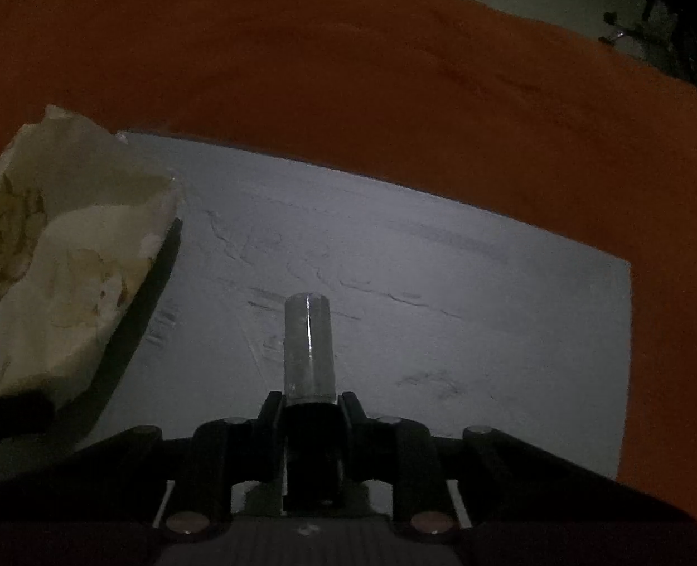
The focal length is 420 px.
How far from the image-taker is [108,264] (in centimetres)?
17.2

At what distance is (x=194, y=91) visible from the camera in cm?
32.7

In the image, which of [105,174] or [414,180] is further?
[414,180]

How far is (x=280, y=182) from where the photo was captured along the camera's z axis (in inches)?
8.83

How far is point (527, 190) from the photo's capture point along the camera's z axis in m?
0.268

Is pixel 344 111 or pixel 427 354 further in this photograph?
pixel 344 111

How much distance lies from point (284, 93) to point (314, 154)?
0.266 ft

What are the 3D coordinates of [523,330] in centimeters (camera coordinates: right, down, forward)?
(8.1, 2.1, 18.0)

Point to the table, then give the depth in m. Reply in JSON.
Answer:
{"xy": [369, 96], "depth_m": 0.315}

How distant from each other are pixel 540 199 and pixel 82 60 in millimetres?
504

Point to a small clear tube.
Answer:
[310, 353]

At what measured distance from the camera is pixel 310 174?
0.227 metres

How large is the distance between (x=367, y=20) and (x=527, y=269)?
1.098 feet

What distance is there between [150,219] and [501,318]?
17.3 centimetres

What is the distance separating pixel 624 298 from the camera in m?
0.188

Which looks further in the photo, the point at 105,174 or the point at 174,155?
the point at 174,155

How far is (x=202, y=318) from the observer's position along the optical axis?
18.5 centimetres

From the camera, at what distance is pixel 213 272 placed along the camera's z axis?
0.645 feet

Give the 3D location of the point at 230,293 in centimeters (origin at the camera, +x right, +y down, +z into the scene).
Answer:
(-5.5, 0.5, 19.1)
